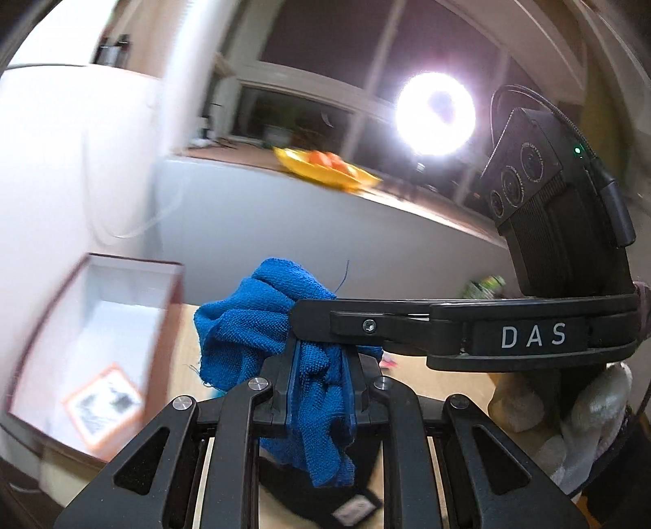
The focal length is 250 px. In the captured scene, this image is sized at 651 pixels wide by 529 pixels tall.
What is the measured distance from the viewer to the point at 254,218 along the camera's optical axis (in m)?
0.603

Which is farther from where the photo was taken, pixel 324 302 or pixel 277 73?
pixel 277 73

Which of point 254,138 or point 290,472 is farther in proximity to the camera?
point 254,138

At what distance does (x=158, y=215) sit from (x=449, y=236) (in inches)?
34.33

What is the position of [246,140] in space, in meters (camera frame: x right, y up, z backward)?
(-0.370, 0.655, -1.098)

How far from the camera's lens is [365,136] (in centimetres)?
121.4

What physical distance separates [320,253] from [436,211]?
0.506 metres

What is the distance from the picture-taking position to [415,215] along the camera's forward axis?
0.682m

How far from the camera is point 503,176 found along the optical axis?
9.7cm

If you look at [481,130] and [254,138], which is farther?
[481,130]

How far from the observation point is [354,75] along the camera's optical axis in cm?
100.3

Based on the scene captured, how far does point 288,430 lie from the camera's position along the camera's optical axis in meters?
0.062

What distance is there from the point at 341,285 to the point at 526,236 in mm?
679

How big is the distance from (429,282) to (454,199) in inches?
41.16

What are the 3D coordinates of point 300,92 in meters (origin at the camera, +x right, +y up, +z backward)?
(-0.099, 0.894, -1.025)

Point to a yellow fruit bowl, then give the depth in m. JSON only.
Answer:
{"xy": [324, 171], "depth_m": 0.558}

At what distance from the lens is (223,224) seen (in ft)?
1.955

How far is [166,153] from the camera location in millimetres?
502

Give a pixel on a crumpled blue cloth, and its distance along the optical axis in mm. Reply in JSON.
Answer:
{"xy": [261, 322], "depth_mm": 108}

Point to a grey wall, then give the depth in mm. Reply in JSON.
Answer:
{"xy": [285, 228], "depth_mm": 633}
